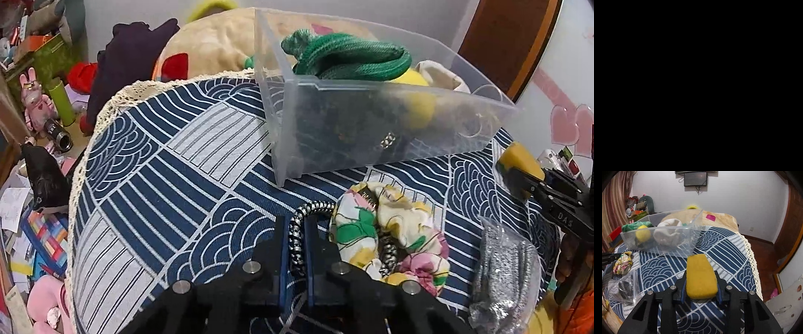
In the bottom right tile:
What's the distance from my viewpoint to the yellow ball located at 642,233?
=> 13.5 cm or so.
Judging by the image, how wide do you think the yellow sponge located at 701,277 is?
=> I'd put it at 3.7 cm.
